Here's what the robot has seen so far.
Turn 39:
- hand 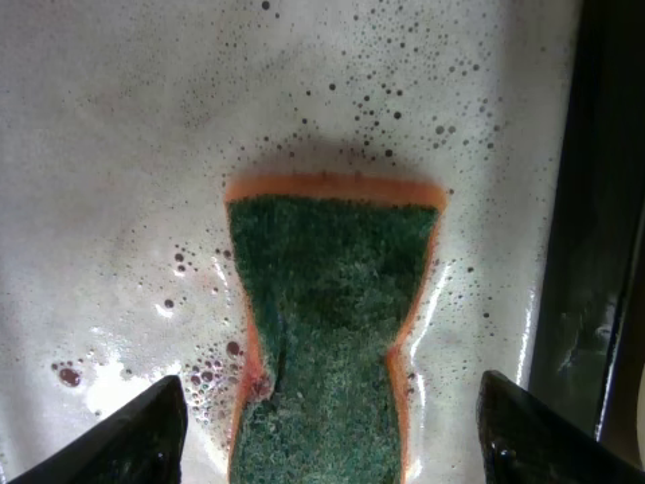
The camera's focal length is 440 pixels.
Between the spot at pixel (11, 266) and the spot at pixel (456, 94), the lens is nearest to the spot at pixel (456, 94).
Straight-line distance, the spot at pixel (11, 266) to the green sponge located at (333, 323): ten centimetres.
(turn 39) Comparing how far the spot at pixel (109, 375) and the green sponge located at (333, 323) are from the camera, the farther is the spot at pixel (109, 375).
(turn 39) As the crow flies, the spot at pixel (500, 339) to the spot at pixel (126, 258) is eleven centimetres.
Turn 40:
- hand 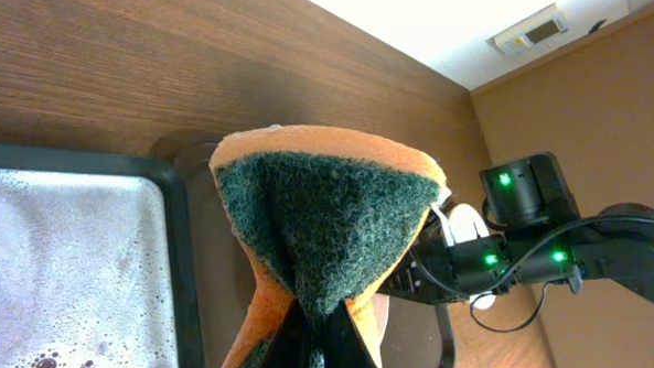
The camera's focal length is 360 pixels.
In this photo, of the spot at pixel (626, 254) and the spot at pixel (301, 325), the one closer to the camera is the spot at pixel (301, 325).
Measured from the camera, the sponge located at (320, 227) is nine centimetres away.
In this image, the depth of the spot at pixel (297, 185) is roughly nine centimetres.
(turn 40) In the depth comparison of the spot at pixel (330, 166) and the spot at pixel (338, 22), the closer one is the spot at pixel (330, 166).
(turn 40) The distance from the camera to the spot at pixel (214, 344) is twenty-eight centimetres.
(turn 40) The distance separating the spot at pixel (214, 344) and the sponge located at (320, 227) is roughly twenty-four centimetres.
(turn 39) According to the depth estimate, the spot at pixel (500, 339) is thirteen centimetres from the camera.
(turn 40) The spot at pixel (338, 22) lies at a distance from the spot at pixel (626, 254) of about fifty centimetres.
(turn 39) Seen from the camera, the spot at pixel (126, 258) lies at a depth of thirteen centimetres.
